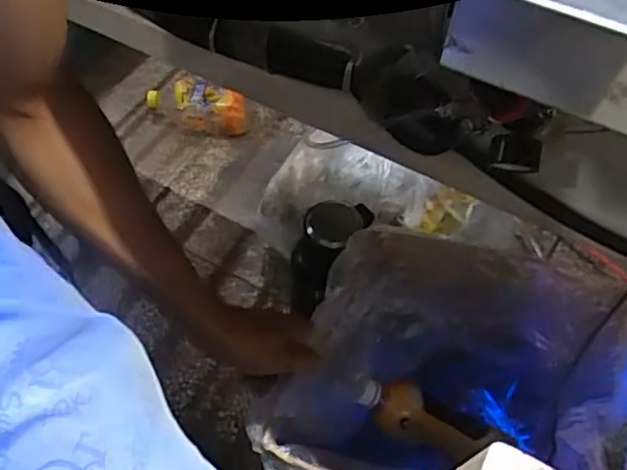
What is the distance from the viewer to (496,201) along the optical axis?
0.657 m

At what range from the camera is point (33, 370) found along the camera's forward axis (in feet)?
1.111

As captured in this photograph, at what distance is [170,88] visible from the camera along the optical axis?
3.930 ft

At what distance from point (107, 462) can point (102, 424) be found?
0.022 metres

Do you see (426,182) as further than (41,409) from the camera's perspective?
Yes

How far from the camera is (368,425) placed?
667mm

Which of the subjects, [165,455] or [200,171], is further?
[200,171]

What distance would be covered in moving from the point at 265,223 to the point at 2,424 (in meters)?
0.670

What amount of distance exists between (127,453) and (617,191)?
461 mm

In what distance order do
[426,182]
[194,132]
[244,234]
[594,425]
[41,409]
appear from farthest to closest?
1. [194,132]
2. [244,234]
3. [426,182]
4. [594,425]
5. [41,409]

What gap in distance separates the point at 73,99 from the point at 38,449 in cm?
25.9

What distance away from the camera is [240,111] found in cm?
114.2

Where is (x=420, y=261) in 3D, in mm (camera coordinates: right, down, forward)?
(116, 28, 656)

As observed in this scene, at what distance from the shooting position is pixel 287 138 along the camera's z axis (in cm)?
121.1

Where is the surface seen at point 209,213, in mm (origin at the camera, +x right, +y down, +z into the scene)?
(-185, -39, 1075)

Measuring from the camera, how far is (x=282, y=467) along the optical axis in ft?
1.728

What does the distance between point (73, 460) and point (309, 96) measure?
44.7cm

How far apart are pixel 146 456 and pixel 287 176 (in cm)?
62.1

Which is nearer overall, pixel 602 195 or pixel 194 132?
pixel 602 195

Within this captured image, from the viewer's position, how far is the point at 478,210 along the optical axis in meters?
0.853

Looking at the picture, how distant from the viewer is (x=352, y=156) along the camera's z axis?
2.763 ft

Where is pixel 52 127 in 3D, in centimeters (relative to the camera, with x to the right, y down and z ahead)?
(-19.1, -7.9, 44.4)

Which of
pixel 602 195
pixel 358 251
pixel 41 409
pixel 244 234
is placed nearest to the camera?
pixel 41 409
